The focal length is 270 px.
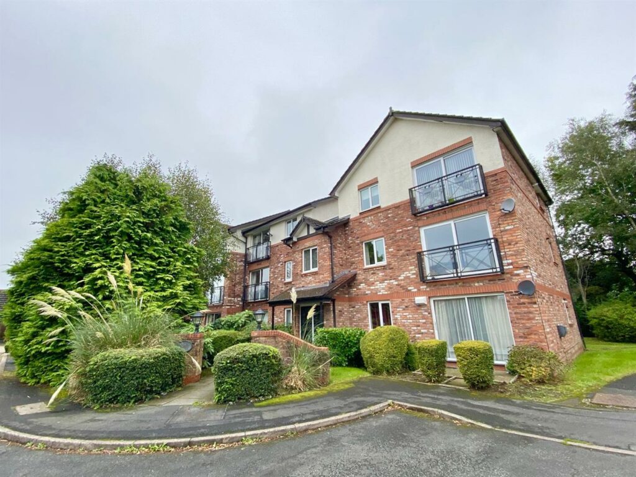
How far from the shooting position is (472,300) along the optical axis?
9.60 metres

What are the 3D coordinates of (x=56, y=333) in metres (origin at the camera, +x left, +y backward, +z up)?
(6.41, -6.54, -2.32)

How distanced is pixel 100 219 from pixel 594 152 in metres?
30.3

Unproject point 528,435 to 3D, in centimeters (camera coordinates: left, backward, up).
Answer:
(-324, -412, -303)

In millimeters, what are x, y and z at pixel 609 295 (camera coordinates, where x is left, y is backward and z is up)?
(-20695, -18953, -4033)

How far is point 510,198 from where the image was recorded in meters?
9.20

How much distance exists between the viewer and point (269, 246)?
808 inches

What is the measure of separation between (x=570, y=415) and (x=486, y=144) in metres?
8.88

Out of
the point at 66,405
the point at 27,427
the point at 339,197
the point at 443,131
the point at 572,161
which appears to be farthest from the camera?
the point at 572,161

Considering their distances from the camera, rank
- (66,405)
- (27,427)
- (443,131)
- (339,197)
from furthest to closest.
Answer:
(339,197) → (443,131) → (66,405) → (27,427)

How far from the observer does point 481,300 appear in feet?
30.9

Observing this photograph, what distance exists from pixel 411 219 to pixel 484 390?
22.6 feet

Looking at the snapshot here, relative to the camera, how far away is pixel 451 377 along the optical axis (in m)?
8.23

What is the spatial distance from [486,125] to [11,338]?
1751cm

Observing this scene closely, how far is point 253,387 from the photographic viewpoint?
5953mm

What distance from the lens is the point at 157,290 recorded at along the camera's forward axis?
9.40 metres

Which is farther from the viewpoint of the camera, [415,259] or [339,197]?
[339,197]

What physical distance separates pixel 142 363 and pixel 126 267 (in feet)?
9.86

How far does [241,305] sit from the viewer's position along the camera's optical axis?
20938 millimetres

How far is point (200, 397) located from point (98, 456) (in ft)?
8.66

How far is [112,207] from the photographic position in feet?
30.3

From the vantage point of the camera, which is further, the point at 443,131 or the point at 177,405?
the point at 443,131

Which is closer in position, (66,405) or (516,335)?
(66,405)
